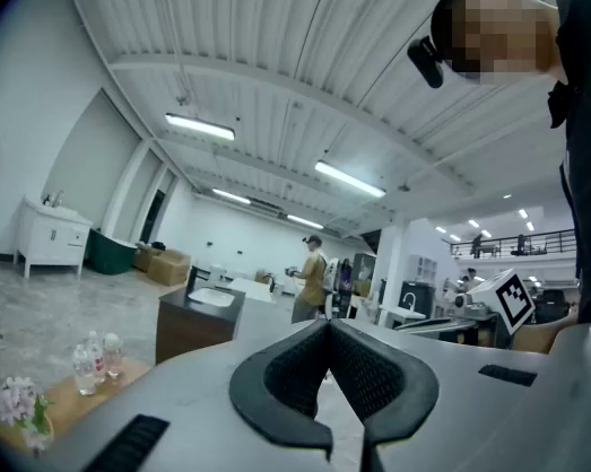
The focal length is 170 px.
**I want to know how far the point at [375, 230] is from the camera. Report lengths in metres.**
4.754 m

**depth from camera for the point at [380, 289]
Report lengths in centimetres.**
345.1 cm

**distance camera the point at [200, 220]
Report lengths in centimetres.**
544.0 cm

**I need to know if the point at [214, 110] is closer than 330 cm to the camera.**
Yes

